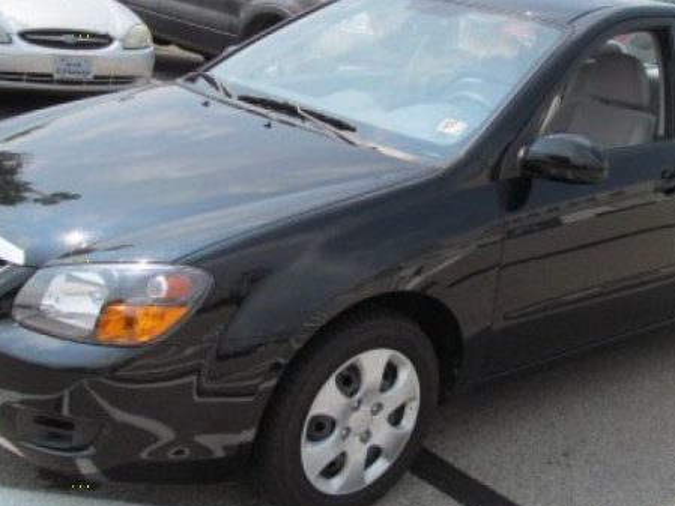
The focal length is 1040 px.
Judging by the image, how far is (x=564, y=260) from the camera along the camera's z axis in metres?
3.72

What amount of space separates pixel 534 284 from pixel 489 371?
1.13ft

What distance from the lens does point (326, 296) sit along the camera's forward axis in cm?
297

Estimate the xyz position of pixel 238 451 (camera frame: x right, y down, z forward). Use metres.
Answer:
(-0.28, 0.56, 2.99)

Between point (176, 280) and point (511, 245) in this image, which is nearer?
point (176, 280)

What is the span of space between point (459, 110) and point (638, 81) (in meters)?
0.94

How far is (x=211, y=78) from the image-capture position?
440 cm

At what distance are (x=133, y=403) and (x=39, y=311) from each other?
14.3 inches

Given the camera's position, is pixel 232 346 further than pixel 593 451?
No

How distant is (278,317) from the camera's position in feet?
9.51

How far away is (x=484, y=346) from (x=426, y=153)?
0.69 m

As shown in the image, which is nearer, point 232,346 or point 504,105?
point 232,346

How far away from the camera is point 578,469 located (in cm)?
377

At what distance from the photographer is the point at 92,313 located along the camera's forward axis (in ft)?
9.29

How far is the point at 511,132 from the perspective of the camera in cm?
354

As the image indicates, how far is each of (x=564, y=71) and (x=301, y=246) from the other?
1382 mm

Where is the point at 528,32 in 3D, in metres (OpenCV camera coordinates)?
(0.74, -0.85, 3.94)

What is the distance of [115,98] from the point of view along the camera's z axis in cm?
423

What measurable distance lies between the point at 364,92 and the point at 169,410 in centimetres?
164

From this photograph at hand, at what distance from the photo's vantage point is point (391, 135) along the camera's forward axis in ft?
12.0

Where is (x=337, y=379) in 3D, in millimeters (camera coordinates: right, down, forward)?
(1, 374, 3123)
